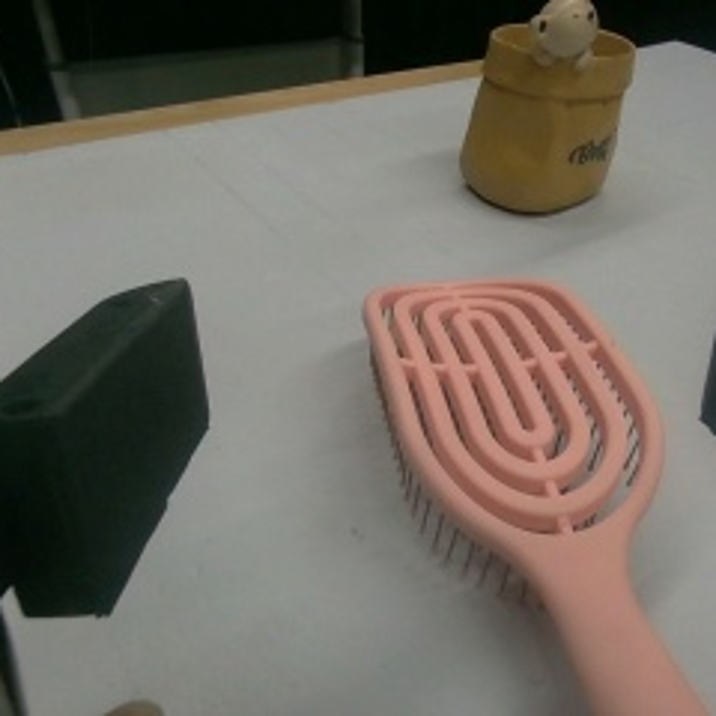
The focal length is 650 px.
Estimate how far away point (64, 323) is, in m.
0.245
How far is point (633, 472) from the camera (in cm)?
18.0
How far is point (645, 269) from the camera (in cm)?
30.7
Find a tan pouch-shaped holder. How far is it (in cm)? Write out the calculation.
Position in the image: (541, 141)
Edges: (476, 101), (616, 134)
Span in pixels = √((616 - 476)² + (134 - 101)²) = 144 px
True span ≈ 7.4 cm
Distance = focal length · true span / span in pixels = 650 · 7.4 / 144 = 33.4 cm
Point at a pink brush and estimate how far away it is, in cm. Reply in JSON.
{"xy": [517, 398], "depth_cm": 18.2}
